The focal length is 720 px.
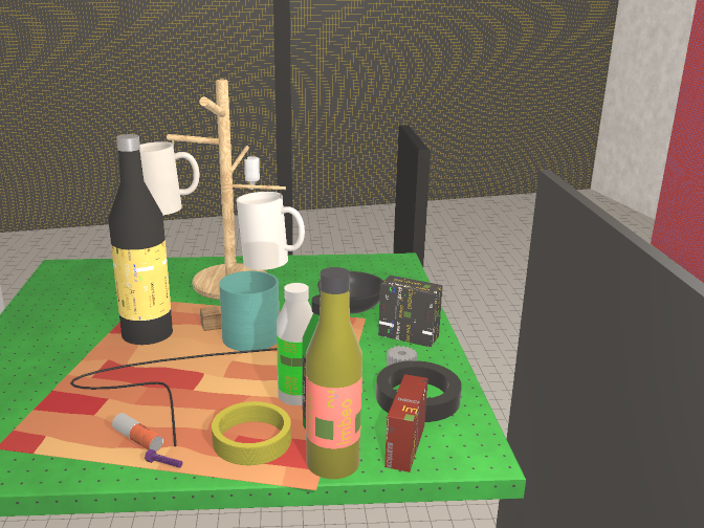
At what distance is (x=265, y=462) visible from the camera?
2.634ft

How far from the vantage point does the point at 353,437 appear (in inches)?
30.41

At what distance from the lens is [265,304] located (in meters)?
1.017

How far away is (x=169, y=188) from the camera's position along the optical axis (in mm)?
1166

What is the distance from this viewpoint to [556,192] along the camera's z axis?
129.9cm

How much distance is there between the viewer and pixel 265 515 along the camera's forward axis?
6.476 ft

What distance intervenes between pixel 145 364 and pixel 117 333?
0.365 ft

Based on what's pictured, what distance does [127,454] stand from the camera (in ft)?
2.659

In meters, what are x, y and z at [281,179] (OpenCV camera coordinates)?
(-0.291, -0.347, 2.951)

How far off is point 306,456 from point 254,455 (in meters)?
0.058

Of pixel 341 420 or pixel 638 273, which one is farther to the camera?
pixel 638 273

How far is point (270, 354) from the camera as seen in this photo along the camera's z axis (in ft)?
3.377

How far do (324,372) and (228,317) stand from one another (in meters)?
0.329

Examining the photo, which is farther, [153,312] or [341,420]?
[153,312]

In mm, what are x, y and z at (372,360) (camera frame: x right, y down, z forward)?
(29, 137, 1021)

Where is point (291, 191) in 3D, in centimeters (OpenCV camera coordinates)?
(-25.0, -30.2, 297.4)

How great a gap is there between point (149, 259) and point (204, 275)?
0.843 feet

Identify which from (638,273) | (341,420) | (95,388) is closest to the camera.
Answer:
(341,420)

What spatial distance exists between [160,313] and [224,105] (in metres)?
0.344

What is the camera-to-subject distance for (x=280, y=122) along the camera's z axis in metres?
2.861

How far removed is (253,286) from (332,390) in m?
0.383

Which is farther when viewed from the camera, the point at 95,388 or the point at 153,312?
the point at 153,312

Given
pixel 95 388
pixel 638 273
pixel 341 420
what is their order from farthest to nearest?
pixel 638 273 > pixel 95 388 > pixel 341 420
